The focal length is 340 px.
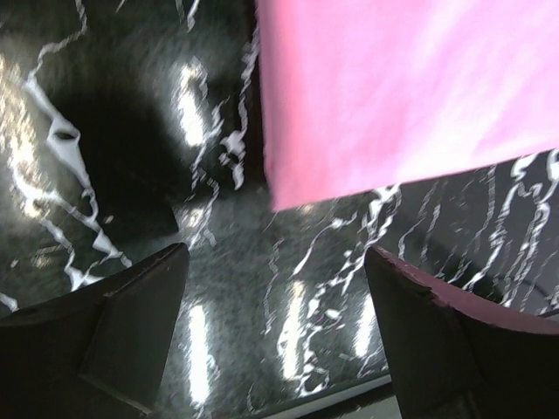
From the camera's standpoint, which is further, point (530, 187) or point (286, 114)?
point (530, 187)

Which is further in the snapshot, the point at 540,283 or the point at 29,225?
the point at 540,283

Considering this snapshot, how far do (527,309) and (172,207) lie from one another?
38.7 cm

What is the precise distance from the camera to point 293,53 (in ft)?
0.472

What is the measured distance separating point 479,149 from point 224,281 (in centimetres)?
16.0

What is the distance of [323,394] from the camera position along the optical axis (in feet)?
0.884

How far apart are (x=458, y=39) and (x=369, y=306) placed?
0.174m

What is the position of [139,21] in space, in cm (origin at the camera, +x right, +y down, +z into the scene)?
(-5.1, -6.9, 12.1)

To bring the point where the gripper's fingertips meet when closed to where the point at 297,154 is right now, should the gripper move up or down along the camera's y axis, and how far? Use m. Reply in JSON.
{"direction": "up", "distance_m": 0.047}

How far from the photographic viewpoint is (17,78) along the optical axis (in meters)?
0.114

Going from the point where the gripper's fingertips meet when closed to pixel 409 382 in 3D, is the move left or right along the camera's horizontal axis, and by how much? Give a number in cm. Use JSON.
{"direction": "right", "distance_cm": 4.1}

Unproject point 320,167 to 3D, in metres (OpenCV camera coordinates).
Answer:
(0.020, -0.023, 0.169)

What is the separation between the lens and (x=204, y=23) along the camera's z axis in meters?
0.130

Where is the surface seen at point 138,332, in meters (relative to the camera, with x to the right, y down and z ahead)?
(-0.042, 0.036, 0.101)

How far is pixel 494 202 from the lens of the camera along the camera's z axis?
0.832ft

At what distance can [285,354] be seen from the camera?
0.753ft

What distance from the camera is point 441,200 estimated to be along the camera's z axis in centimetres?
22.8

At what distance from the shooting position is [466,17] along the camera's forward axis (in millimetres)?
161

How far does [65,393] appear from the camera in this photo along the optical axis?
0.226ft

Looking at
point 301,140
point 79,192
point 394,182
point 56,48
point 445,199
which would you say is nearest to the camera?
point 56,48

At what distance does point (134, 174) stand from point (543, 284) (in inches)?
15.83

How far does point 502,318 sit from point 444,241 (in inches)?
7.42

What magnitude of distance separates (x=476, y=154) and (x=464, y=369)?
15.5 centimetres

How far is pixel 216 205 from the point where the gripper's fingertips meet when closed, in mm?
39

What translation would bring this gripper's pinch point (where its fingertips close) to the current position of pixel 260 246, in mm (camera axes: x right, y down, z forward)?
(-9, -1, 35)

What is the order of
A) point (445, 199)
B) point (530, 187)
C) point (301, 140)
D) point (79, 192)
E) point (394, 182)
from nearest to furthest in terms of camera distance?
point (79, 192), point (301, 140), point (394, 182), point (445, 199), point (530, 187)

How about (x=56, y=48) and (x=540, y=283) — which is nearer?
(x=56, y=48)
